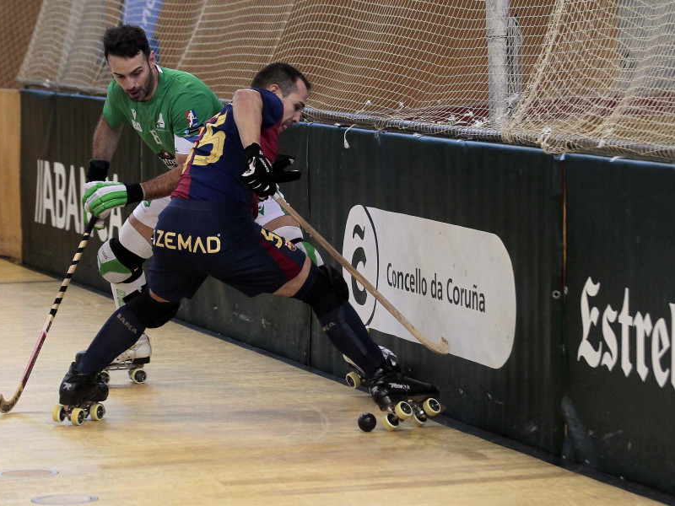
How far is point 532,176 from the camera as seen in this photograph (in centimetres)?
1055

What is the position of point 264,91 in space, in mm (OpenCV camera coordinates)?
(-333, -737, 10555)

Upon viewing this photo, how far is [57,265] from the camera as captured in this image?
69.9 feet

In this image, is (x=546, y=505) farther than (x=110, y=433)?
No

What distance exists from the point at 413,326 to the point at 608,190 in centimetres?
226

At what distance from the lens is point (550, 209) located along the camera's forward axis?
1033 cm

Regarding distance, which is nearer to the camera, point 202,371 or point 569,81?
point 569,81

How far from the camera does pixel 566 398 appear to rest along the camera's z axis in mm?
10154

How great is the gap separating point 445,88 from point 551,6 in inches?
62.8

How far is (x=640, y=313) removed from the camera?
9.29 metres

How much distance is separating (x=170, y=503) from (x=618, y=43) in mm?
3628

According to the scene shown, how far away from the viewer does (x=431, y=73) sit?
1429cm

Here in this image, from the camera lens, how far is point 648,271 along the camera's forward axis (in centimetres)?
926

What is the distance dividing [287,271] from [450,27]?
395cm

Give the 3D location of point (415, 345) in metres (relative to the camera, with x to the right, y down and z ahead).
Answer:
(0.42, 0.49, 12.31)

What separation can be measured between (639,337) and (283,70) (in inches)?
97.1

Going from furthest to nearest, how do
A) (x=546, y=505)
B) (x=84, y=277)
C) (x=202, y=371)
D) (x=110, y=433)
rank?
(x=84, y=277) → (x=202, y=371) → (x=110, y=433) → (x=546, y=505)

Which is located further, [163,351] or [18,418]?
[163,351]

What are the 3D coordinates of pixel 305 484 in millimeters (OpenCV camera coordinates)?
(-128, 937, 9360)

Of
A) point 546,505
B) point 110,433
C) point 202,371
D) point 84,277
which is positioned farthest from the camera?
point 84,277

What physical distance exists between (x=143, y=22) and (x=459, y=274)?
9244 millimetres

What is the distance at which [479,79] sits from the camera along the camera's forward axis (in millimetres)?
13100

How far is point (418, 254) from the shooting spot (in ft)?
39.9
